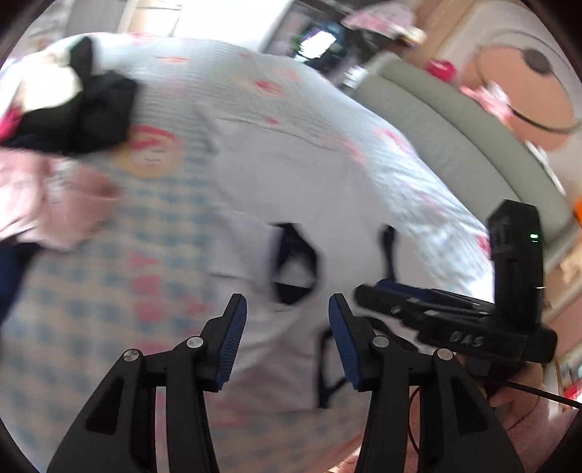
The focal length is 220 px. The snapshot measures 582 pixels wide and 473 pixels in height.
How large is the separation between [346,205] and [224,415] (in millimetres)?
336

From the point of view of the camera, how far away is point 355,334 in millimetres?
83

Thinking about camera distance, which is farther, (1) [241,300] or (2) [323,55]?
(2) [323,55]

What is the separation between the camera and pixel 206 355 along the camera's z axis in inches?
2.82

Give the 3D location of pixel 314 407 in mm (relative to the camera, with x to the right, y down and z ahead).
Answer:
(24, 139, 149)

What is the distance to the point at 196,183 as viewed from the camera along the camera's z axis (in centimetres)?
24.0

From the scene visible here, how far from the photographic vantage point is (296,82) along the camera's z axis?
2.676ft

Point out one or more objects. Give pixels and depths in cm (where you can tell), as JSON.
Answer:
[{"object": "white T-shirt", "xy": [291, 164], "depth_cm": 36.8}, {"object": "black garment", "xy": [98, 113]}, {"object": "bed sheet", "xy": [109, 291], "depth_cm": 12.4}]

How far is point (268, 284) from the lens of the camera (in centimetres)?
20.0

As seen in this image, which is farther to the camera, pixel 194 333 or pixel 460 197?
pixel 460 197

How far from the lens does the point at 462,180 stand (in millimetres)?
684

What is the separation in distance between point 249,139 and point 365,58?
2.264m

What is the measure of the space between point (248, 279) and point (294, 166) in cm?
24.3

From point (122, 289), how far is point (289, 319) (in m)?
0.141

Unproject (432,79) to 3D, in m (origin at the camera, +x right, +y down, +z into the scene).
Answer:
(0.828, -0.918, 0.804)

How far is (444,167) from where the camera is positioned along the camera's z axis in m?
0.747

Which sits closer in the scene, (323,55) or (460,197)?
(460,197)

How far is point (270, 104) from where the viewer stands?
1.788 feet
